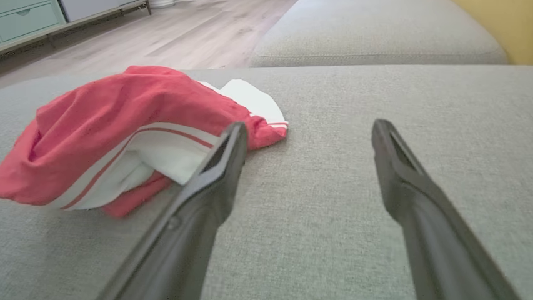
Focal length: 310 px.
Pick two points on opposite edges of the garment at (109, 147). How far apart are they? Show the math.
Actual size ≈ 25.2 cm
Opposite edges: (4, 198), (244, 82)
Size in the image = √((244 - 4)² + (198 - 82)²) = 267 px
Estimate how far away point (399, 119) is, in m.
0.311
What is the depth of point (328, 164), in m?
0.261
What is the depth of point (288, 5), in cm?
286.7
